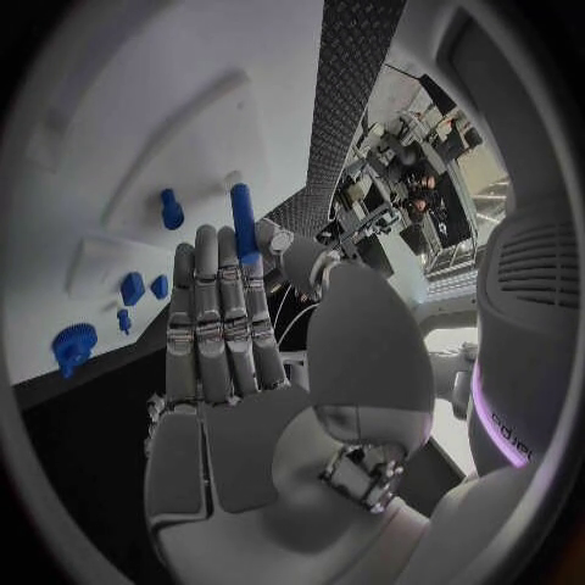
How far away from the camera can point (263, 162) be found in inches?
4.94

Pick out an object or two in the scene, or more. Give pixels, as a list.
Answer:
- blue peg (244, 218)

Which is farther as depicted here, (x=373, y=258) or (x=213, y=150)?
(x=373, y=258)

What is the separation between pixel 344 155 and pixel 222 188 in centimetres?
18.9

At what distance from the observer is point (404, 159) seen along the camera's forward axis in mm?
1569

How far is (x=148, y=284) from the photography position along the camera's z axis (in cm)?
14.0

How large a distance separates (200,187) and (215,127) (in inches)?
1.59

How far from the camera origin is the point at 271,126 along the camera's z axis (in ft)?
0.314

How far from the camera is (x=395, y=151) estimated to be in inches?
62.73

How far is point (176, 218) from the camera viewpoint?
79 millimetres

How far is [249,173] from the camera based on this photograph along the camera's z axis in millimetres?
126

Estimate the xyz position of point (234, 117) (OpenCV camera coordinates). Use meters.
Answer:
(-0.032, -0.083, 0.073)

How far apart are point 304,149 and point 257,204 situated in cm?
7.2

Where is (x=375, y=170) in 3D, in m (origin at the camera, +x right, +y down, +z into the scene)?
(1.193, -1.323, 1.808)

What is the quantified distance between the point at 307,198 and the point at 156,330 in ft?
1.282

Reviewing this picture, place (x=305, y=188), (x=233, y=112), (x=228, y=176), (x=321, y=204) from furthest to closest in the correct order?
1. (x=321, y=204)
2. (x=305, y=188)
3. (x=228, y=176)
4. (x=233, y=112)

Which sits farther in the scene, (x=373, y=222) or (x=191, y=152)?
(x=373, y=222)

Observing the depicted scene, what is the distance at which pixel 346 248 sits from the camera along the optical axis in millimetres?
1134
